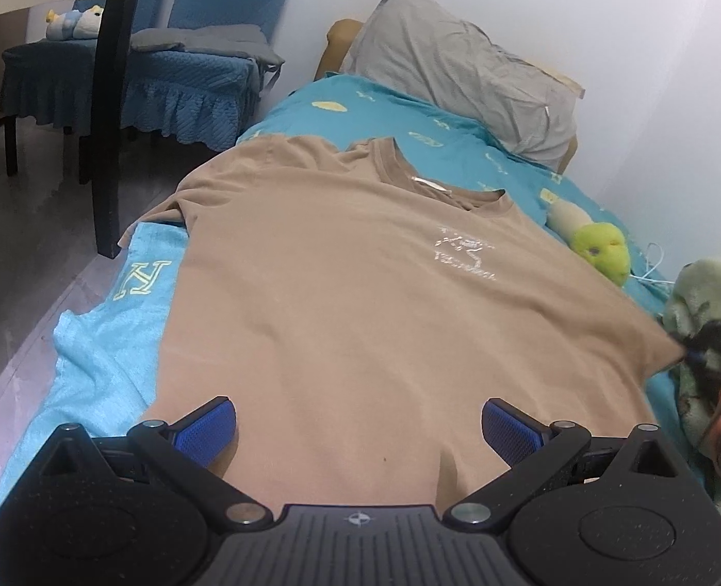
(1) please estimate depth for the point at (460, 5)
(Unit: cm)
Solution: The distance between the lens and the point at (460, 5) is 90.4 centimetres.
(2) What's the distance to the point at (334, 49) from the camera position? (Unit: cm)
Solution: The distance from the camera to the point at (334, 49) is 91.8 centimetres.
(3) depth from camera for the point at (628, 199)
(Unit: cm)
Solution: Relative to the camera, the point at (628, 199) sits at a depth of 110.4 centimetres.
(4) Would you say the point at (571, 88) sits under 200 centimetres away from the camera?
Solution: Yes
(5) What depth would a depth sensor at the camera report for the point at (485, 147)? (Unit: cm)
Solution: The depth of the point at (485, 147) is 85.5 centimetres.
